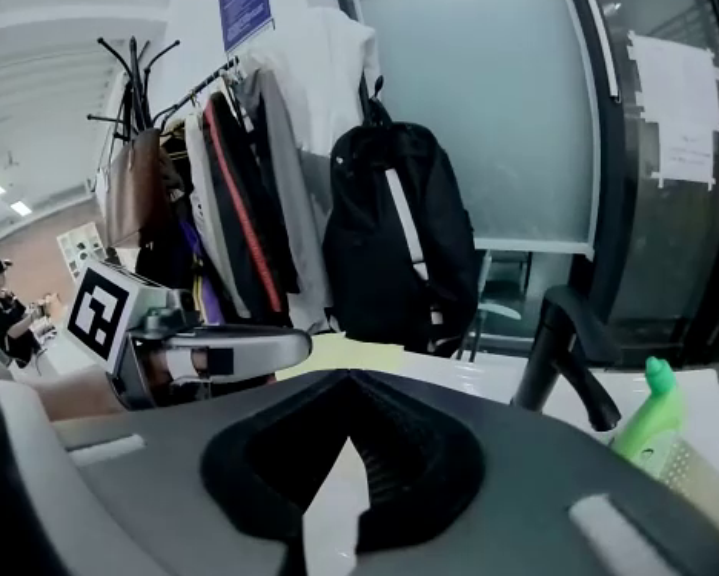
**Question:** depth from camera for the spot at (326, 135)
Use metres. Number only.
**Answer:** 0.488

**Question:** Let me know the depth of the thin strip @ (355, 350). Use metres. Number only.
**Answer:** 0.406

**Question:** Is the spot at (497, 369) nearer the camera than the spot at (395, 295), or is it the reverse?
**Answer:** spot at (497, 369)

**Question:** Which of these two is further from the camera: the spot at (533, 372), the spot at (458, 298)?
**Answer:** spot at (458, 298)

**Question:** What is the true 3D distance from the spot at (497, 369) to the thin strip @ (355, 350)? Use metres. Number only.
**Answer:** 0.228

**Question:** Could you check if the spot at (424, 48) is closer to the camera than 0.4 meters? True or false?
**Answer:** False

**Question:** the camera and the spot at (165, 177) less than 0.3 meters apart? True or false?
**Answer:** False

